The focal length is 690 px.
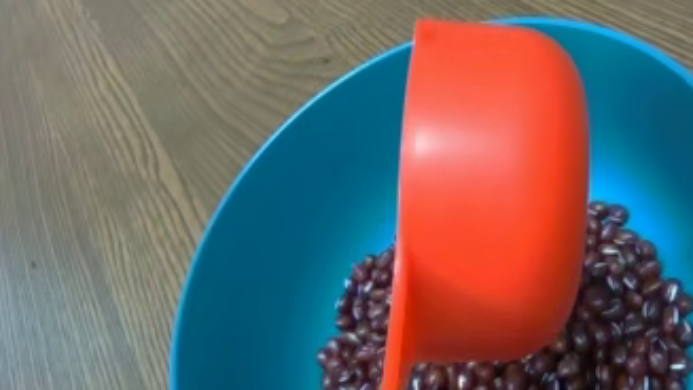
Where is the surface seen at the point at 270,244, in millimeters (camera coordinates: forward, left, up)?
(244, 26, -17)

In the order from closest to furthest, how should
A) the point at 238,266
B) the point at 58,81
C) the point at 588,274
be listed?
1. the point at 588,274
2. the point at 238,266
3. the point at 58,81

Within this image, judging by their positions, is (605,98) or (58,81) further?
(58,81)

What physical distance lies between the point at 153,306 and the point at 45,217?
6.11 inches

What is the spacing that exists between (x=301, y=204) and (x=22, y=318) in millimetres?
274

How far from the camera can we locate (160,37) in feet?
1.834

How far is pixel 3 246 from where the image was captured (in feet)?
1.646

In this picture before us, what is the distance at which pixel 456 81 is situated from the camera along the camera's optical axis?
104mm

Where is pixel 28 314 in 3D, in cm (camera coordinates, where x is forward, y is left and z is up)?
(44.0, 19.3, -7.4)

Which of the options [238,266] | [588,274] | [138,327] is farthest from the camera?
[138,327]

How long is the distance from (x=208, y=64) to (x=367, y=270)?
0.291 meters

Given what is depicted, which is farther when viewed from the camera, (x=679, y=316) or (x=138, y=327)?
(x=138, y=327)

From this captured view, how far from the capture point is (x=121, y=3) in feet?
2.079

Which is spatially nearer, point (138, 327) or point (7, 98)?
point (138, 327)

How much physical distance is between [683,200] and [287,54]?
0.311 m

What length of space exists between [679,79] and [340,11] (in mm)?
312

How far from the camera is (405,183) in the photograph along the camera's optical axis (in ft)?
0.329

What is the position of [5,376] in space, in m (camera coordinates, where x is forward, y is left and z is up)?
(0.419, 0.197, -0.106)

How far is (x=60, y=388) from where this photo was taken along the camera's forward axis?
387 mm

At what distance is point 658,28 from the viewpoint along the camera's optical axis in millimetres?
313

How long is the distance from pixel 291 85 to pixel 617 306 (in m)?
0.280

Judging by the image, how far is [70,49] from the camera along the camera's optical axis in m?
0.631

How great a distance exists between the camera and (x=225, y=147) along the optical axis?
1.419ft
